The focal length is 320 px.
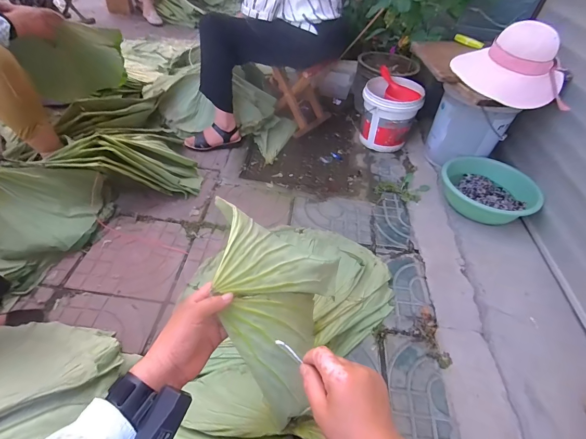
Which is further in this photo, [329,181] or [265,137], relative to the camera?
[265,137]

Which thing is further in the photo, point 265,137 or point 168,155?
point 265,137

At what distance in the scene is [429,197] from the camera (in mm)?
1282

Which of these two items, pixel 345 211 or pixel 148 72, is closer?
pixel 345 211

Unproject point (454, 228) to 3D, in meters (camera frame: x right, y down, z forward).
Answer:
(0.574, 0.031, 1.129)

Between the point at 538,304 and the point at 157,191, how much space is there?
1.263 m

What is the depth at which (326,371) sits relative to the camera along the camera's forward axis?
33.8 centimetres

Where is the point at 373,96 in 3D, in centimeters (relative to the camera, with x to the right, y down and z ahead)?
(35.2, -53.6, 138.4)

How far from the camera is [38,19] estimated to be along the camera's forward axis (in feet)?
3.393

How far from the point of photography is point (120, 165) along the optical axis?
3.411 feet

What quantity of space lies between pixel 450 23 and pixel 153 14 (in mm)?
2100

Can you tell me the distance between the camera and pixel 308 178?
4.446 feet

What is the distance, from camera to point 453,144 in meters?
1.269

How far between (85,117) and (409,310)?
1.289 m

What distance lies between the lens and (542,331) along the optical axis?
86.1 cm

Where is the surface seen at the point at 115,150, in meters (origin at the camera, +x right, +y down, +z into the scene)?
(-0.571, -0.223, 1.021)

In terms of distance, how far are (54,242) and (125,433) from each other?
884 millimetres

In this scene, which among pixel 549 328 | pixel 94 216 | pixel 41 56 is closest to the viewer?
pixel 549 328

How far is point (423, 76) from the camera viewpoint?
153.9 centimetres

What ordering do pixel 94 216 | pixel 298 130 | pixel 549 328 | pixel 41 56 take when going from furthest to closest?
pixel 298 130, pixel 41 56, pixel 94 216, pixel 549 328

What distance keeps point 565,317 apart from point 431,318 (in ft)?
1.107

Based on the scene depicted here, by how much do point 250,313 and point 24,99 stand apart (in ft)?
3.696

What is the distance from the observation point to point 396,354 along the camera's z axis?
2.799 feet
